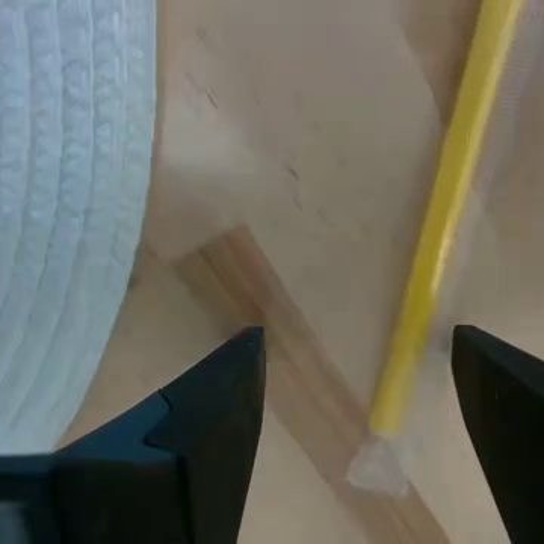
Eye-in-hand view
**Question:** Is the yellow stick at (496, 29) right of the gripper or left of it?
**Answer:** Right

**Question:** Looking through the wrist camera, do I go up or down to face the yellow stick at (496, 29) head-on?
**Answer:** Up

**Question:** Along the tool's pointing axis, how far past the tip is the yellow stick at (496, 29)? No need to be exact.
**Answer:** 1 cm

